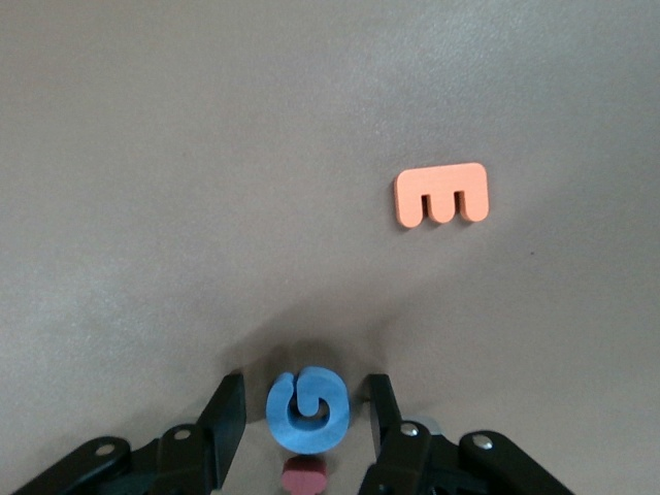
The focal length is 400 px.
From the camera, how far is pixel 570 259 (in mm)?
148

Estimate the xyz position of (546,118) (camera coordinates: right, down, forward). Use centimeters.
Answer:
(7.7, -4.8, 14.3)

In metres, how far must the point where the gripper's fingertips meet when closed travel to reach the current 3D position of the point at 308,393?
0.020

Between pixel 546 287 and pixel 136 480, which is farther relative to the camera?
pixel 546 287

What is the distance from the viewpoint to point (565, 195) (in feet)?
0.479

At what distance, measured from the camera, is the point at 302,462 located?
0.505 feet

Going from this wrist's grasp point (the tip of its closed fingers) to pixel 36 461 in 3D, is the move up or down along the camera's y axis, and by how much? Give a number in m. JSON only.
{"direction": "down", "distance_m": 0.025}

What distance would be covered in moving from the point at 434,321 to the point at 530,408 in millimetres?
52

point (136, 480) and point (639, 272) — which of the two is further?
point (639, 272)

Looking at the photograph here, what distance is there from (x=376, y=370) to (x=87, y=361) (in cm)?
11.2

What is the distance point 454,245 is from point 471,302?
0.074 ft

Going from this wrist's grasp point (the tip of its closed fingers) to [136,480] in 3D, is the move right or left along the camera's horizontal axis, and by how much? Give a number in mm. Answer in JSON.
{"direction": "left", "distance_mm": 40}

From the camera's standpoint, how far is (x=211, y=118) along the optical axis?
0.144m

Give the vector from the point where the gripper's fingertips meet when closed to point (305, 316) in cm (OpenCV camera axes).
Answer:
(0.1, -3.5, -1.3)

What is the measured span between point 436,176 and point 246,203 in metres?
0.069

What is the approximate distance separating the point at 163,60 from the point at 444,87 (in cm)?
10.1

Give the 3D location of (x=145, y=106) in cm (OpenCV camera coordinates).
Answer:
(-6.8, -5.2, 14.4)

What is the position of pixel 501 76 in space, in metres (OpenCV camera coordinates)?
(0.061, -0.062, 0.142)

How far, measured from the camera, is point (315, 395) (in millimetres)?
146

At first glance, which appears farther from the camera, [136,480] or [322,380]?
[322,380]

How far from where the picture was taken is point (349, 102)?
0.470ft

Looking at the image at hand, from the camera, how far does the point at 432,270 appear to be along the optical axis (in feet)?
0.489

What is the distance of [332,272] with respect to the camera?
0.149 metres

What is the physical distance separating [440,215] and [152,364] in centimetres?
12.2

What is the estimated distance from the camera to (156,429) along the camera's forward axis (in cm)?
15.6
